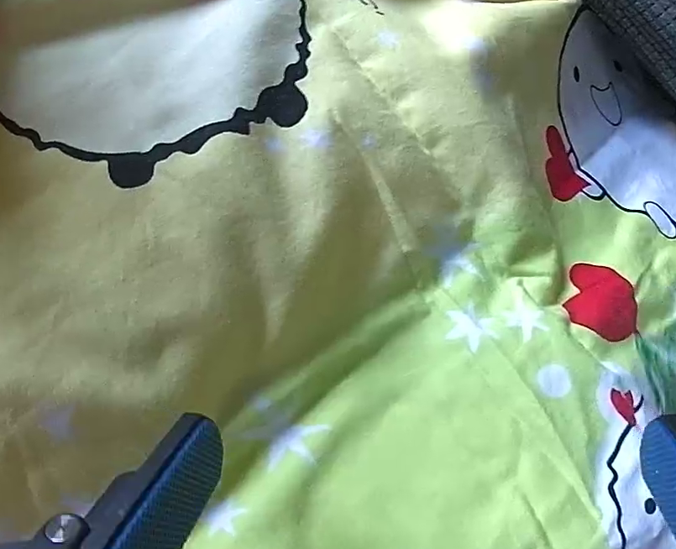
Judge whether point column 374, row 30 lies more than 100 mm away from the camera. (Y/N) Y.
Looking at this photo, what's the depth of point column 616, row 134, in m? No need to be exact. About 0.26 m.
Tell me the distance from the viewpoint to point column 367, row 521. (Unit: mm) About 139 mm.
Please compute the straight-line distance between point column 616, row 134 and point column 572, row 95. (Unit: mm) About 47 mm.
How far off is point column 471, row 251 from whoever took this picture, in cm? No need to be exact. About 19 cm.
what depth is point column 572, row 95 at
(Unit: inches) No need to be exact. About 9 in.
